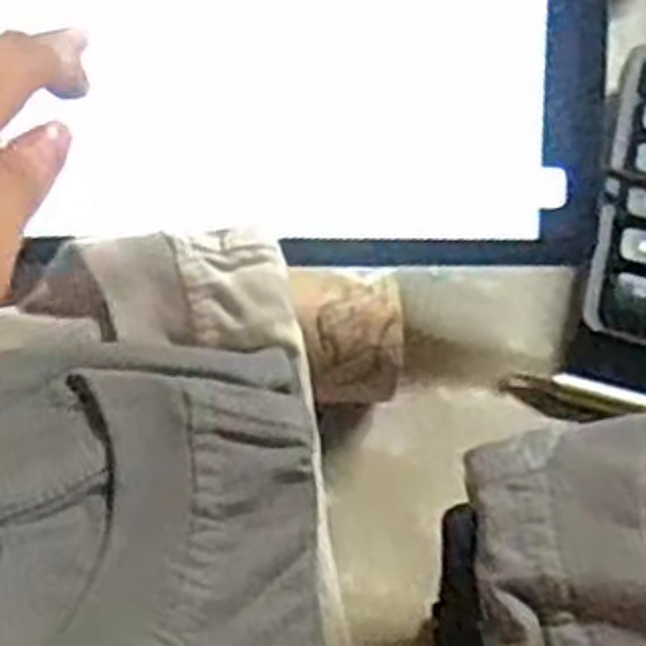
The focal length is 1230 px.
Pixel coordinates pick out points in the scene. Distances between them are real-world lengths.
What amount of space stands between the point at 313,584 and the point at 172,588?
3.9cm

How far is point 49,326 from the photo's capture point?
13.87 inches

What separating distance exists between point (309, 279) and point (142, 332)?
6.3cm

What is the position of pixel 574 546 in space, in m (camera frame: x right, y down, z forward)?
(0.059, 0.052, 0.310)

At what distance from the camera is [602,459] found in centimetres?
32.5

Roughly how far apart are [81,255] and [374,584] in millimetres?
134

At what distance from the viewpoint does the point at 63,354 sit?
1.143 ft

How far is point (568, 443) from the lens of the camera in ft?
1.075

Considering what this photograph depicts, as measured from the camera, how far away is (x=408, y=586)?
1.275ft

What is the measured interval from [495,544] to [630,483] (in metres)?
0.038

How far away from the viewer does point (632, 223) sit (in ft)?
1.439

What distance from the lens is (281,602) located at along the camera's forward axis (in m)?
0.328

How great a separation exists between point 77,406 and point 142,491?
31mm

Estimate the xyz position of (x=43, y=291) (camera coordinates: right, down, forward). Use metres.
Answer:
(-0.082, -0.009, 0.358)

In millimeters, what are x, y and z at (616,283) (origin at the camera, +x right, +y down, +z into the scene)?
(98, -14, 429)

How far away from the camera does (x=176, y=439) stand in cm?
33.3

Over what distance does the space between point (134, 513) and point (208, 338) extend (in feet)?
0.193

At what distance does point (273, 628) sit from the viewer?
1.063 ft
